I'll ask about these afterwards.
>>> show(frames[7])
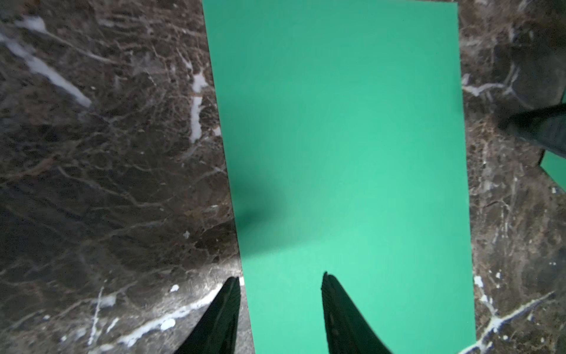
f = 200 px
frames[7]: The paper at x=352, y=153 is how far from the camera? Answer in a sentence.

It's roughly 0.149 metres from the lens.

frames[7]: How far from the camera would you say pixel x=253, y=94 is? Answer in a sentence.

It's about 0.128 metres away.

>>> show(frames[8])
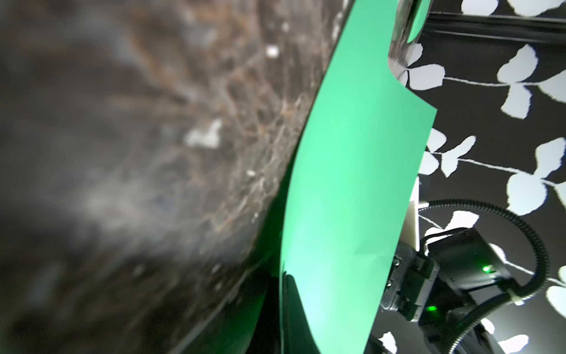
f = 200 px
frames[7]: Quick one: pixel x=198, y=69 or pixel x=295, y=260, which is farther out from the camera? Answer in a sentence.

Pixel x=295, y=260 is farther.

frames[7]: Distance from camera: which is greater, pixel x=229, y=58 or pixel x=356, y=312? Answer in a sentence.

I think pixel x=229, y=58.

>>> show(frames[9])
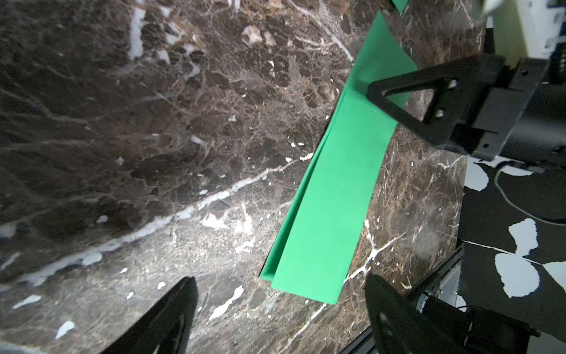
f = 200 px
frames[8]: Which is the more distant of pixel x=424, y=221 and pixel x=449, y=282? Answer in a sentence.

Pixel x=424, y=221, it's more distant.

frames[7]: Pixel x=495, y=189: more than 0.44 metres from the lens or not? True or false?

False.

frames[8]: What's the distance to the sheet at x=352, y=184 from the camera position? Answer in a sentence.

The camera is 0.111 metres from the sheet at x=352, y=184.

